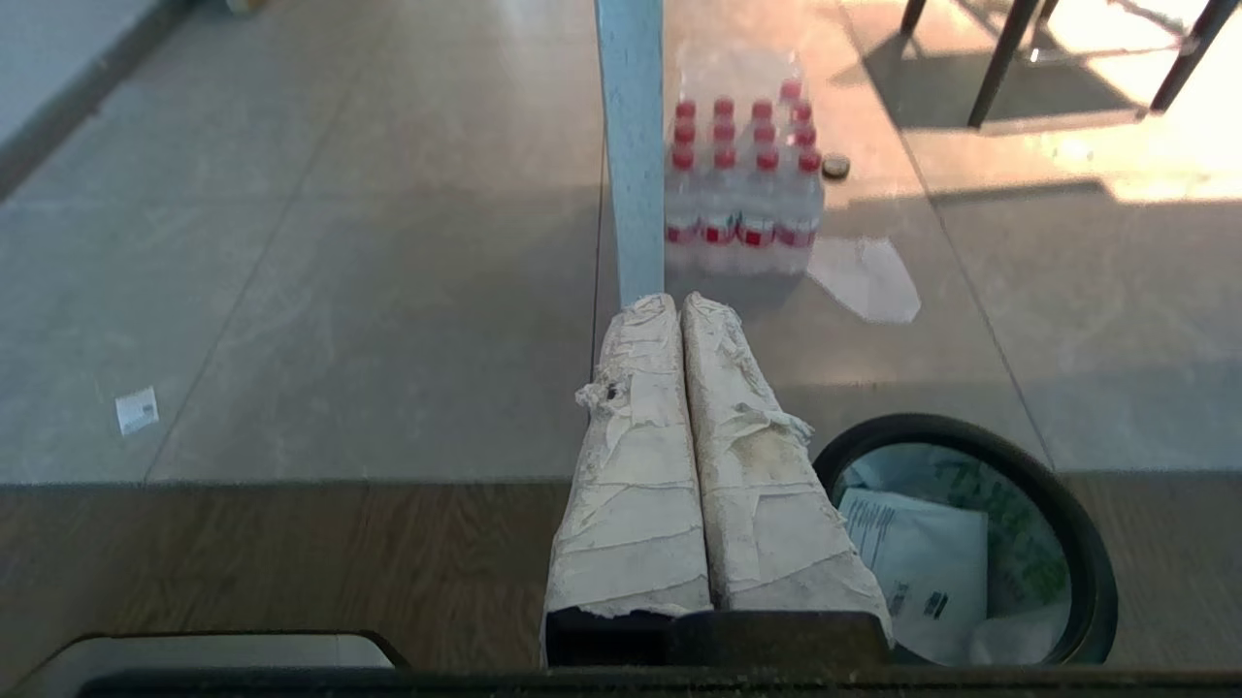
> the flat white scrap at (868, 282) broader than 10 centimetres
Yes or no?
Yes.
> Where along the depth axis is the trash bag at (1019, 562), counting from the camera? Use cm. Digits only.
53.2
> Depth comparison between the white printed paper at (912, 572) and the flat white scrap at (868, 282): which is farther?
flat white scrap
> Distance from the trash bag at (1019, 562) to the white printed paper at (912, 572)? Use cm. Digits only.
8.7
